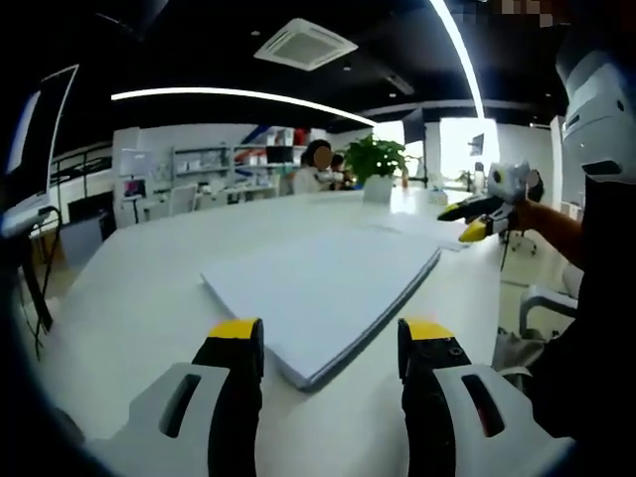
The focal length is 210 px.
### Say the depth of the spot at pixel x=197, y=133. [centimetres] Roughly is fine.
Depth: 401 cm.

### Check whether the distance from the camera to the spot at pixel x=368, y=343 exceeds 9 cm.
yes

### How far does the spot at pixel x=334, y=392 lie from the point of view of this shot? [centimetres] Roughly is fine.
Close to 11 cm.

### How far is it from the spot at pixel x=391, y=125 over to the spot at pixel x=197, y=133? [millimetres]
It comes to 5226 mm.

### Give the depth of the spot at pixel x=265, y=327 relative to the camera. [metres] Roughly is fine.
Estimated at 0.15 m.

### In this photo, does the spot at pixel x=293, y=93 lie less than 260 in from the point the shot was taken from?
yes

